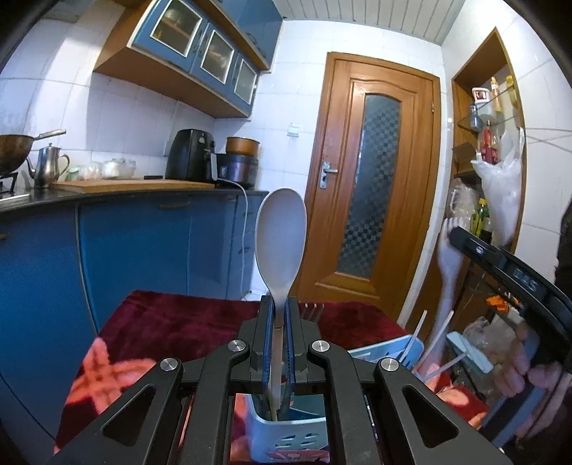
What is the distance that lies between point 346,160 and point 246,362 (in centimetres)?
143.6

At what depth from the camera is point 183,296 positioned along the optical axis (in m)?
0.409

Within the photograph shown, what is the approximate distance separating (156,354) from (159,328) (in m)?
0.059

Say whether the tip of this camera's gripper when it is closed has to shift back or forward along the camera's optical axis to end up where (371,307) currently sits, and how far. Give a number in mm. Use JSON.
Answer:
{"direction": "forward", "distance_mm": 371}

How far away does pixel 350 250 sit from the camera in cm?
142.7

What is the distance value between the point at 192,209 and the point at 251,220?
61.3 cm

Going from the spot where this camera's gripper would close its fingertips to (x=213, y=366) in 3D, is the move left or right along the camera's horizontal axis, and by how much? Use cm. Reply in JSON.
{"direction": "left", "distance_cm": 2.2}

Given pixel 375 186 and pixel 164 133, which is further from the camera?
pixel 375 186

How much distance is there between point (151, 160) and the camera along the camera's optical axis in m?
1.022

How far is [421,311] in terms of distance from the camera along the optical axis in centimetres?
110.4

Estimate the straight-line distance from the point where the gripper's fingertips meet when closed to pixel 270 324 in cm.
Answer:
3.6

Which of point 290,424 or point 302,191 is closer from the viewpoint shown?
point 290,424

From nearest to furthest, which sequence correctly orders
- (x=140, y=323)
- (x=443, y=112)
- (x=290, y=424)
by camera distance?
1. (x=290, y=424)
2. (x=140, y=323)
3. (x=443, y=112)

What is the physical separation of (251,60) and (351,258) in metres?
1.546

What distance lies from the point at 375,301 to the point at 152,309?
1.444m

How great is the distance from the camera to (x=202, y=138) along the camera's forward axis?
97.2 centimetres

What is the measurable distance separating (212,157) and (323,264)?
98.1 cm

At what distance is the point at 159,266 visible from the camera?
0.680 metres

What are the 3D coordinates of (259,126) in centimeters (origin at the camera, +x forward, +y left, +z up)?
(140.4, 15.4, 83.9)

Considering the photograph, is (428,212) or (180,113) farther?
(428,212)

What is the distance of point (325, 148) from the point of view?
4.346 feet

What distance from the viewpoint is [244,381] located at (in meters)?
0.064

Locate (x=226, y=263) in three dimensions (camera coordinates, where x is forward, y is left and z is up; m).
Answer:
(1.202, 0.301, -0.104)

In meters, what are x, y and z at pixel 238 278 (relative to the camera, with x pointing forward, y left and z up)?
(1.400, 0.274, -0.220)

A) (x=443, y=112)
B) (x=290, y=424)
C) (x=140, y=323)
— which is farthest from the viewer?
(x=443, y=112)

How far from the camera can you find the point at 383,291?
55.39 inches

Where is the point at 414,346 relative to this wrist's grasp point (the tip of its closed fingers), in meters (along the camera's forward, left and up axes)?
(0.068, -0.153, -0.082)
